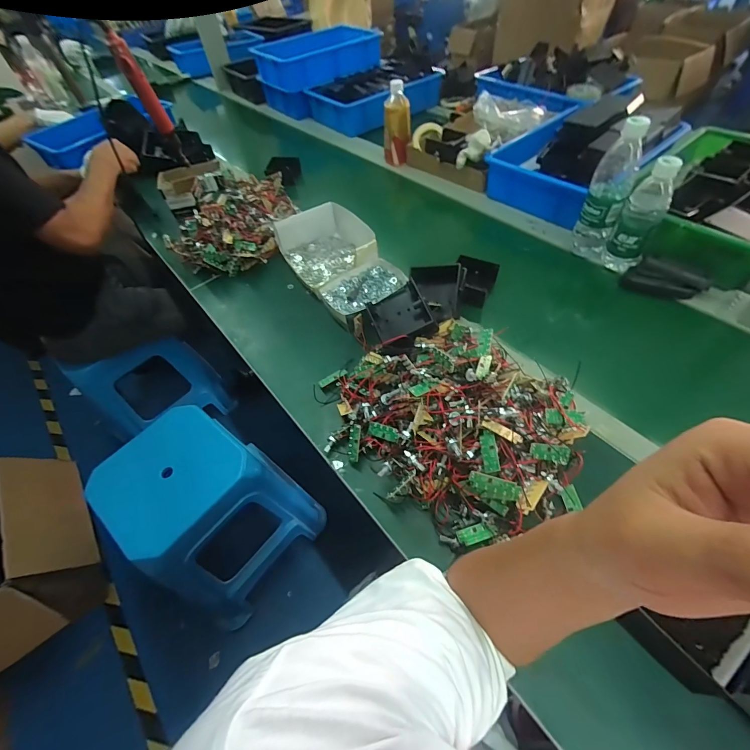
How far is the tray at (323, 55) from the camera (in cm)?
132.1
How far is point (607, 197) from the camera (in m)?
0.62
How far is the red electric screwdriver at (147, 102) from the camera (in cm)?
79.3
